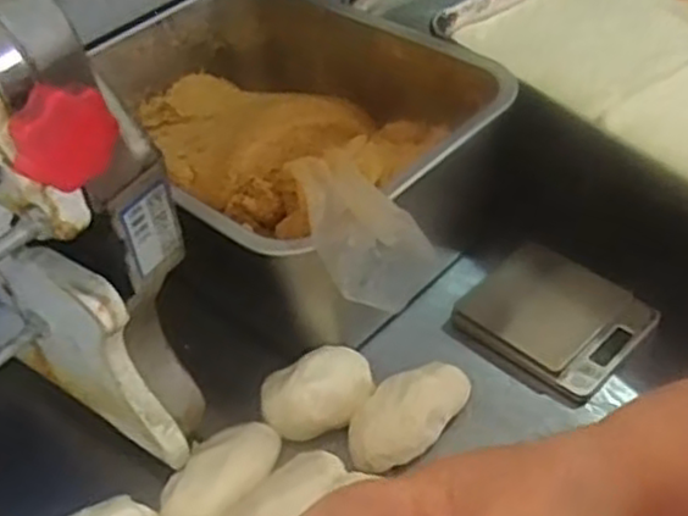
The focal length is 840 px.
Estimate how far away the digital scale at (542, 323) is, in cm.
65.1
